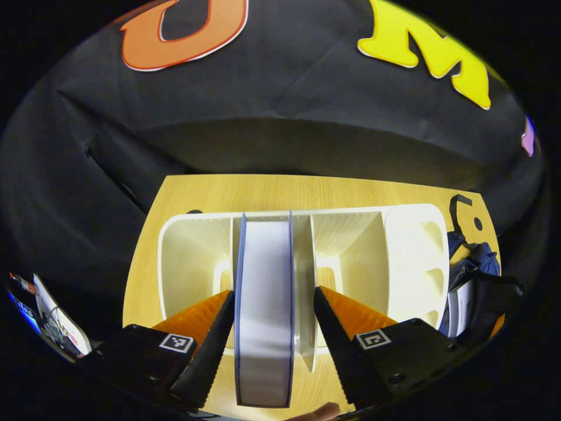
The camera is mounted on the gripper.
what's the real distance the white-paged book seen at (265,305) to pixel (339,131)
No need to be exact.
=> About 34 cm, straight-line.
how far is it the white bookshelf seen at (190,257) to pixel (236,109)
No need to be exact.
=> Estimated: 29 cm.
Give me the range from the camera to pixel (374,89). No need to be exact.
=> The depth is 23 cm.
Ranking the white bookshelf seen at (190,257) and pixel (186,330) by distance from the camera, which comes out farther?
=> The white bookshelf seen at (190,257) is more distant.
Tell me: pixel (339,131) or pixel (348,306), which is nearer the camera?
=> Pixel (348,306) is closer to the camera.
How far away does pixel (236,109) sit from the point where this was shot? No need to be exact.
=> 28 cm, roughly.
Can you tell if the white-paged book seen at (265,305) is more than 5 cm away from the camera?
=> Yes
